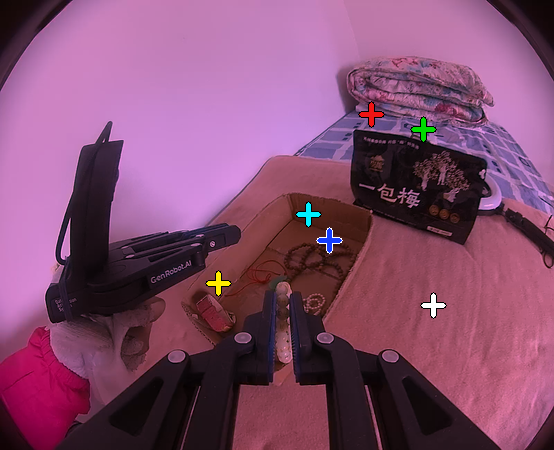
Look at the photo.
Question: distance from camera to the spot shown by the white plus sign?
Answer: Approx. 22.1 cm.

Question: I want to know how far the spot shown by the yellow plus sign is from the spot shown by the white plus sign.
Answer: Approx. 31.3 cm.

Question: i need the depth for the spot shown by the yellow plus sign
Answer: Approx. 30.9 cm.

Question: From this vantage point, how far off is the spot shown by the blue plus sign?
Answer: Approx. 34.5 cm.

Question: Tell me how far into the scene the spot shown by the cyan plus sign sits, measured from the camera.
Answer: Approx. 37.2 cm.

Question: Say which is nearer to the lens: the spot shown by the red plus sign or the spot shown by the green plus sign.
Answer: The spot shown by the green plus sign.

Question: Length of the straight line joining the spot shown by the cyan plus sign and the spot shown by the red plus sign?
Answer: Approx. 85.4 cm.

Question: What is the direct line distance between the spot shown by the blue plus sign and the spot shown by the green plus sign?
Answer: Approx. 73.2 cm.

